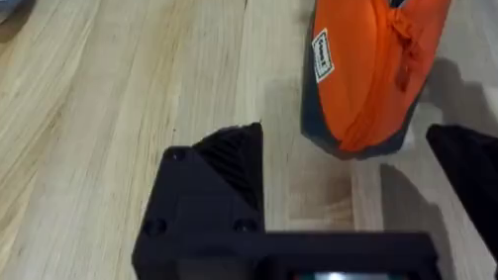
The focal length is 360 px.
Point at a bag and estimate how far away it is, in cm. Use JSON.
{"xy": [376, 33], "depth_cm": 21.6}
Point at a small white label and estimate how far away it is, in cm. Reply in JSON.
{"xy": [323, 63], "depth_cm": 26.5}
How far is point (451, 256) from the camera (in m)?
0.243
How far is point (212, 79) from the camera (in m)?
0.304
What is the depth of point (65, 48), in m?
0.315
